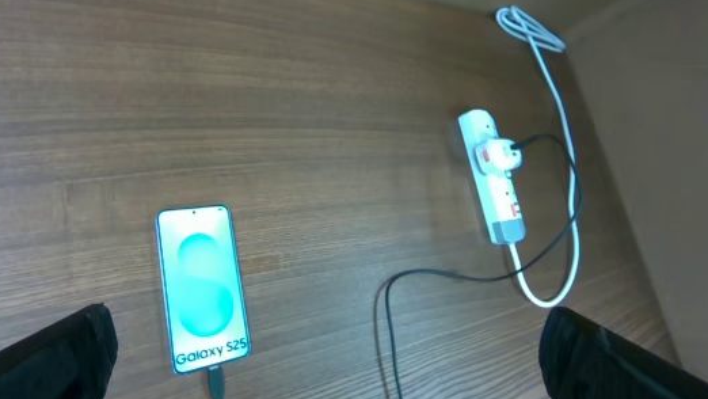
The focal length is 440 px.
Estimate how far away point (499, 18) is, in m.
0.83
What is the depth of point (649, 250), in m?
0.85
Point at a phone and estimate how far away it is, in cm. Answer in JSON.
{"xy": [202, 288], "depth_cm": 40.5}
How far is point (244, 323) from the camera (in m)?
0.41
